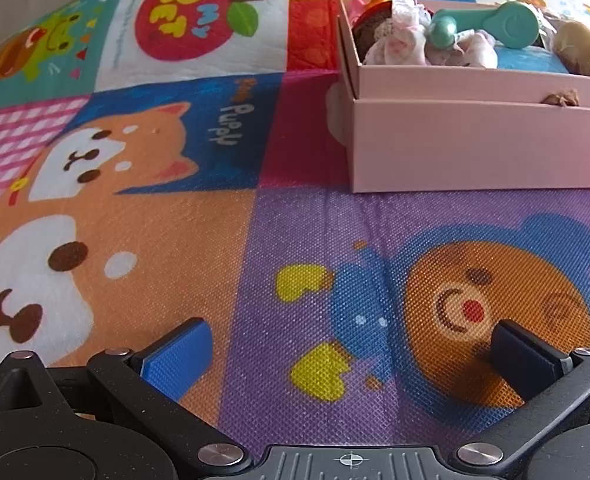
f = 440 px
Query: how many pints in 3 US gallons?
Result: 24 pints
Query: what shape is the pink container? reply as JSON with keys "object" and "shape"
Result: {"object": "pink container", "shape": "rectangular"}
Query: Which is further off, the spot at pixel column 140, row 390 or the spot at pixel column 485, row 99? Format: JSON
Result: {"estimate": "spot at pixel column 485, row 99"}
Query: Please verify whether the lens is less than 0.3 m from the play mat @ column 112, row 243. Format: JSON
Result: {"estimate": true}
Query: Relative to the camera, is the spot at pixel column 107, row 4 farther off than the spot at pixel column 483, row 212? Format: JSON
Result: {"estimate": true}
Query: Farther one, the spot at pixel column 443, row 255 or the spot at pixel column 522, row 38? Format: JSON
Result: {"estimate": "spot at pixel column 522, row 38"}
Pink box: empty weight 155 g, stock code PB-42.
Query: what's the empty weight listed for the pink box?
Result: The pink box's listed empty weight is 155 g.
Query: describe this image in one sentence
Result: An open two-jaw gripper is over a colorful mat printed with cartoon animals, with a pink box of assorted items at the upper right.
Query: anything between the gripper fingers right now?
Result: No, nothing held
